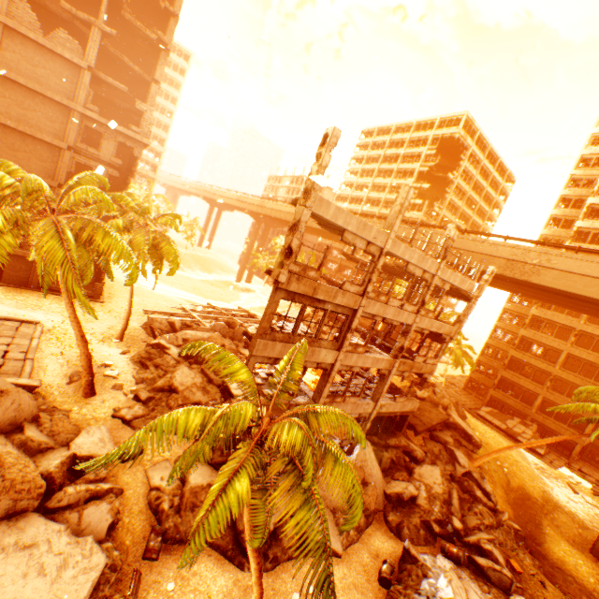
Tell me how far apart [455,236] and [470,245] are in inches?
597

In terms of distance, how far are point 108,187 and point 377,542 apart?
885 inches

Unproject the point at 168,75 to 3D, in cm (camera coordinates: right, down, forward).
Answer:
(-2780, -4739, 6331)

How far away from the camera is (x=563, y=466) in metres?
32.7

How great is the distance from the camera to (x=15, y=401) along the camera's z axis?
449 inches

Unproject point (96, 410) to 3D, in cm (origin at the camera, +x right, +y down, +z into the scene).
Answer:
(-1002, 548, 1480)

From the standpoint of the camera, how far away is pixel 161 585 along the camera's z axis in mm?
9719

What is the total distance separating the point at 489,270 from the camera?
2167 centimetres

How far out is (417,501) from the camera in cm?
1625

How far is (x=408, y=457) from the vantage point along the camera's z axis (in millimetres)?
20078

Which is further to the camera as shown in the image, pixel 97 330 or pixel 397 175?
pixel 397 175

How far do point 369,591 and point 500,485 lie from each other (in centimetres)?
1781

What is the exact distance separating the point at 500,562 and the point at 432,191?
62.9 m

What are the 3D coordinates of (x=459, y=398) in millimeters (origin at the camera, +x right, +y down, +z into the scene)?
(22495, 13919, 42219)

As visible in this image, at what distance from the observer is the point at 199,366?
20.1m

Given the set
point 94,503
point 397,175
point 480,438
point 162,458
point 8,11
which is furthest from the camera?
point 397,175

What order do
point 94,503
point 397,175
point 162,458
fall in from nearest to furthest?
1. point 94,503
2. point 162,458
3. point 397,175

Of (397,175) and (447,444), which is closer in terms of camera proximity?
(447,444)

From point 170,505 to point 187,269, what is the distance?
64292 millimetres

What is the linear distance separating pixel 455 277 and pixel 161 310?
28472 mm

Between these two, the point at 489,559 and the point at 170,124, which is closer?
the point at 489,559

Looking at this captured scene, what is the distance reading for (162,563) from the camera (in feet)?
33.7

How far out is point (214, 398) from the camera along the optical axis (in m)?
17.8
